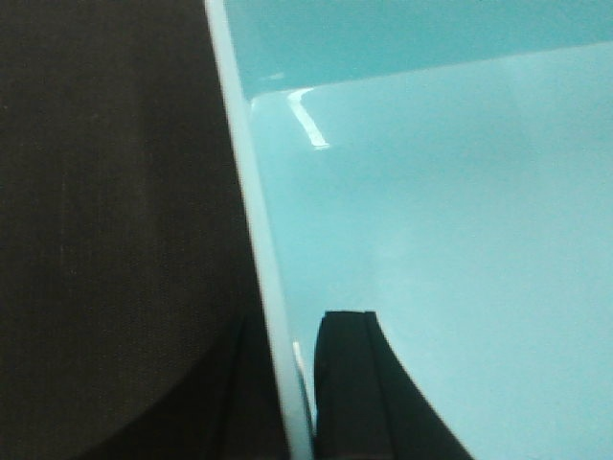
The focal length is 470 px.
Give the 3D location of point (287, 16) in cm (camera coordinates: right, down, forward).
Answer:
(-0.3, -7.2, 17.7)

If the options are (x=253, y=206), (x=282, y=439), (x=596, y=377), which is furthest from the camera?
(x=596, y=377)

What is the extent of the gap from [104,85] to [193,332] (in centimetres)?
16.1

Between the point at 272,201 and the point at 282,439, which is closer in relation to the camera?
the point at 282,439

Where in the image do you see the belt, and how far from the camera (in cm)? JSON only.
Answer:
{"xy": [105, 192], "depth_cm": 26.9}

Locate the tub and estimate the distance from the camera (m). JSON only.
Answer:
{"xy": [431, 192], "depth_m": 0.209}

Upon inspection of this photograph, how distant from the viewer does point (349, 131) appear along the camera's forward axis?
0.706 ft

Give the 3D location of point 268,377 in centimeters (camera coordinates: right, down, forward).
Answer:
(-0.5, 2.9, 8.3)

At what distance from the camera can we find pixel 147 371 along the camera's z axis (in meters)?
0.24

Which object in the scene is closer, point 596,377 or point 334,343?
point 334,343

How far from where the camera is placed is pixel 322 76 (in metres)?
0.21

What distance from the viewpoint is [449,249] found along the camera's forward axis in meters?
0.20

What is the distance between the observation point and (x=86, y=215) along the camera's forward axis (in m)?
0.26

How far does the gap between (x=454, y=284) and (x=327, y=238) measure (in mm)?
56

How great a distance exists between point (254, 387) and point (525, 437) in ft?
0.51

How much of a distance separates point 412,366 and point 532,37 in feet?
0.52

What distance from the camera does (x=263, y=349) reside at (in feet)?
0.29

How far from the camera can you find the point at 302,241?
208 mm

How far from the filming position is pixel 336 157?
213mm
